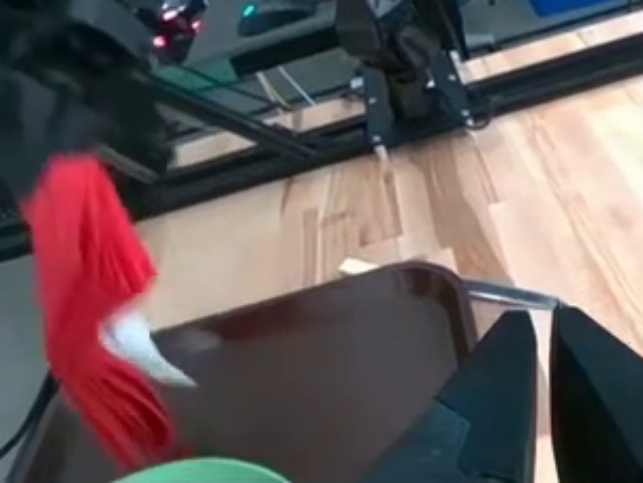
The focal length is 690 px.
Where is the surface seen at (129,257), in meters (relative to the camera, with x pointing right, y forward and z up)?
(-0.103, 0.416, -0.008)

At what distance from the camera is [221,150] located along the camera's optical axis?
953 millimetres

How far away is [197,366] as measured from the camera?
62.8 centimetres

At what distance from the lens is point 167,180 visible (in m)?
0.915

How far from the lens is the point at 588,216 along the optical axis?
592 millimetres

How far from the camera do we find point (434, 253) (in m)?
0.635

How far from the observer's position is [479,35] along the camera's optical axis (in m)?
3.012

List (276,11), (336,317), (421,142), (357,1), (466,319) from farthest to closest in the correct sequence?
(276,11) > (421,142) > (357,1) > (336,317) > (466,319)

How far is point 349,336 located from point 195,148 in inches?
19.44

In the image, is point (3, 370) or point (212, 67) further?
point (3, 370)

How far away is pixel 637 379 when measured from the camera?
2.85 inches

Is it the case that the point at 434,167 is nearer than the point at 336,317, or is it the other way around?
the point at 336,317

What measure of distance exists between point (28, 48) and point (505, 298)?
0.376 m

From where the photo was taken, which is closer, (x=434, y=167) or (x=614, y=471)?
(x=614, y=471)

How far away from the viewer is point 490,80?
0.847 meters

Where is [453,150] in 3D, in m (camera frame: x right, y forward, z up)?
(0.150, 0.767, 0.102)

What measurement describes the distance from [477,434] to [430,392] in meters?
0.452

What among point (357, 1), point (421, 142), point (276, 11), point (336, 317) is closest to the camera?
point (336, 317)

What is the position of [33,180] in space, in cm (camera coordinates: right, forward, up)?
(-15.9, 43.3, 3.5)

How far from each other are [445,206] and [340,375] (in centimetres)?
22.3

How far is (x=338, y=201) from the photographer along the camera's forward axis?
2.503 ft

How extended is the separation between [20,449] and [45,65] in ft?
0.979

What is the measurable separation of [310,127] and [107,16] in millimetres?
465
